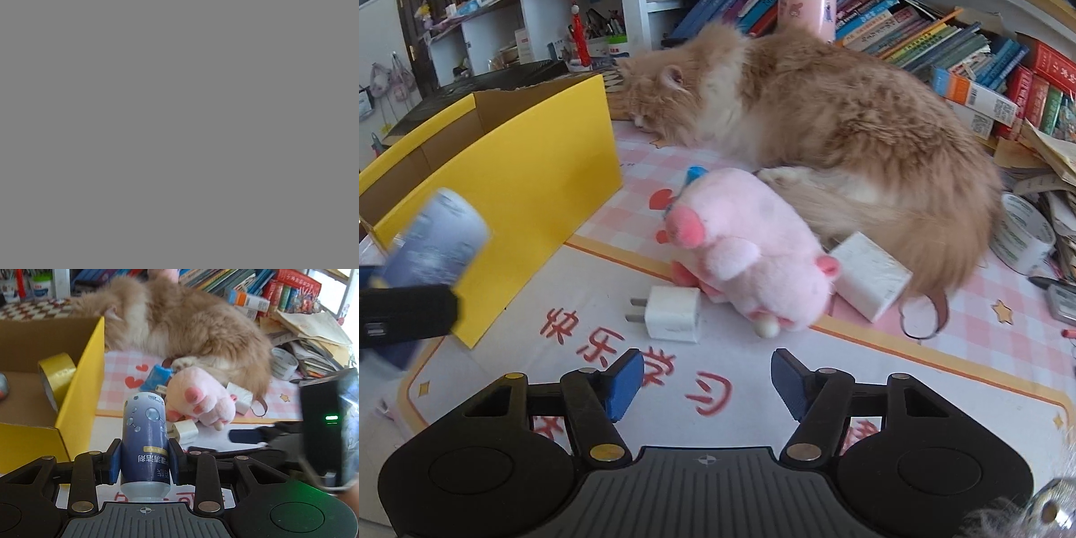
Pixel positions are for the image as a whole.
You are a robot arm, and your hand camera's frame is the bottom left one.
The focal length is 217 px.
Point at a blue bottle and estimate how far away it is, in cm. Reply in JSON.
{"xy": [145, 440], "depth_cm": 12.8}
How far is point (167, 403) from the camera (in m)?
0.321
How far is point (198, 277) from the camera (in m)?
0.588
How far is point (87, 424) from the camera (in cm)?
25.7
